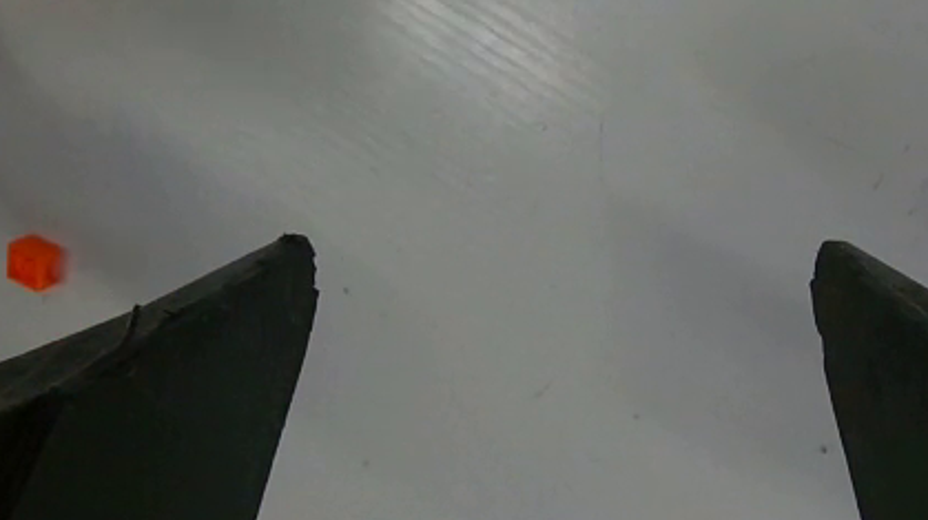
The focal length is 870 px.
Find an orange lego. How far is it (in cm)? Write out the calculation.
Pixel: (34, 260)
Endpoints: (36, 235), (36, 290)
Size in pixels = 290 − 235 = 55 px
Real size ≈ 2.1 cm
Depth = focal length × real size ÷ size in pixels = 870 × 2.1 ÷ 55 = 33.2 cm
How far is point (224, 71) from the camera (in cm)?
28.8
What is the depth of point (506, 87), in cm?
26.1
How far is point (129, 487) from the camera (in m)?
0.092
